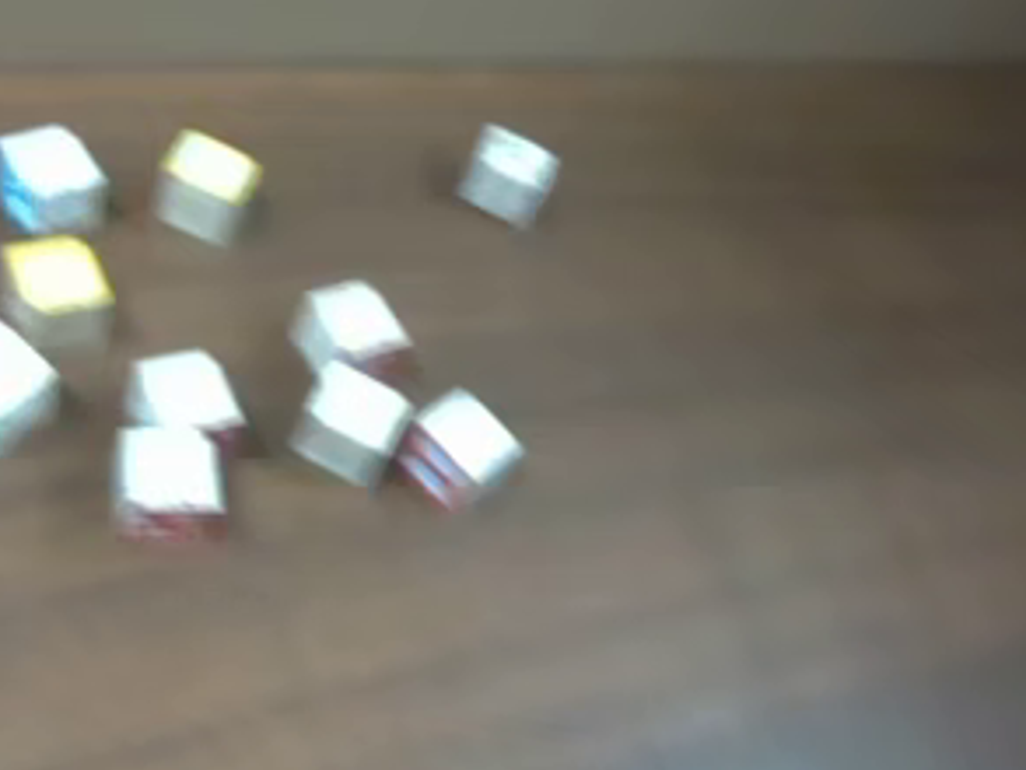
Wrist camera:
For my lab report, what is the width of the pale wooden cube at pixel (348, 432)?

It's about 3.8 centimeters across.

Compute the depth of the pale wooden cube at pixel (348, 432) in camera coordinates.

The camera is 44.0 centimeters from the pale wooden cube at pixel (348, 432).

